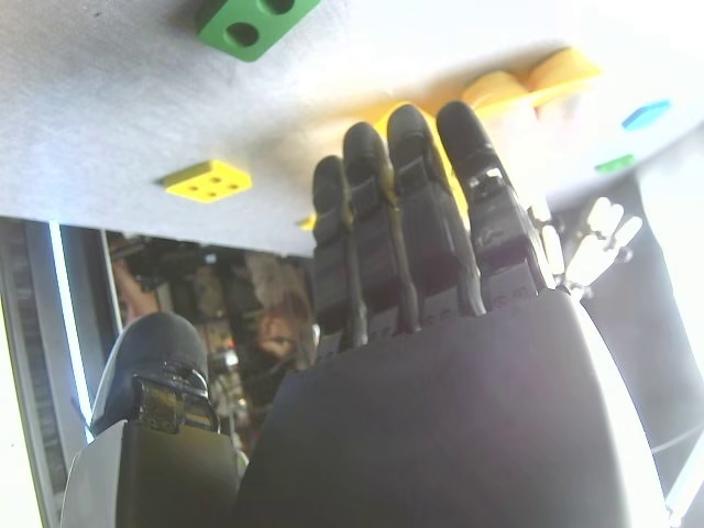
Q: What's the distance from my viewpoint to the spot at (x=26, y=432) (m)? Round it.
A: 0.31 metres
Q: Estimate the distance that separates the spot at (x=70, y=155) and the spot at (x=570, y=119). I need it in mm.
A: 278 millimetres
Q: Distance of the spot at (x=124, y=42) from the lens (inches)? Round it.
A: 5 inches
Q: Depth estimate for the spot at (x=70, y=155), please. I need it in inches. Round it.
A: 8 inches
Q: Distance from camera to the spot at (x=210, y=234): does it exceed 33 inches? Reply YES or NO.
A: NO
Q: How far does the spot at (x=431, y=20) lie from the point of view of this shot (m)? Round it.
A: 0.16 metres
